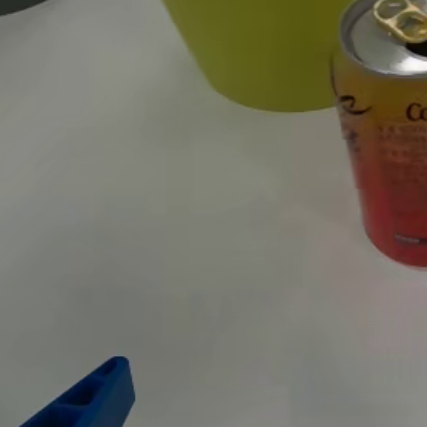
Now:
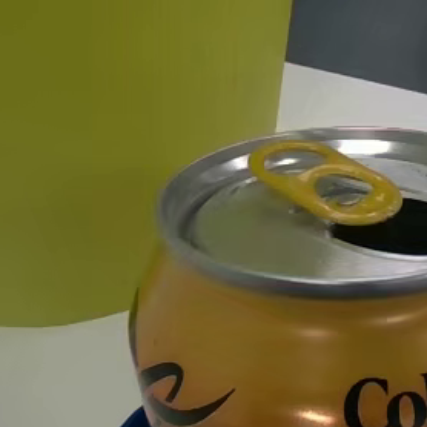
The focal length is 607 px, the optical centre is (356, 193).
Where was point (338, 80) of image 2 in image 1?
out of view
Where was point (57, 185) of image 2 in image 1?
[302, 17]
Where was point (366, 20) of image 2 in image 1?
out of view
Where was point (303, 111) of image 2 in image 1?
out of view
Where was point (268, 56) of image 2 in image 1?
out of view
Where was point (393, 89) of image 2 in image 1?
out of view
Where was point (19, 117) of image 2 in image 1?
out of view
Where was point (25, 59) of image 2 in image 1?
out of view
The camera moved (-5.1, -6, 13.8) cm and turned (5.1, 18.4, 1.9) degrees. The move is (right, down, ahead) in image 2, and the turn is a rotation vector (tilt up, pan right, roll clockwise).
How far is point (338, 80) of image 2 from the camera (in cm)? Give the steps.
In image 1: out of view, so can't triangulate
Estimated depth: about 32.4 cm
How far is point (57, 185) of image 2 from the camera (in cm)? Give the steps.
In image 1: (302, 17)
Lens distortion: small
Without the rotation = (302, 17) rotated by (-5.1, -18.4, -1.9) degrees = (90, 68)
Parallax in y = 68 - 185 = -117 px
Pixels from centre = 68 - 193 = -125 px
Depth = (focal length * move down - pixels from centre * move ahead) / parallax = (607 * (-6) - (-125) * 13.8) / (-117) = (-3642 - (-1725)) / (-117) = -1917 / (-117) = 16.4 cm
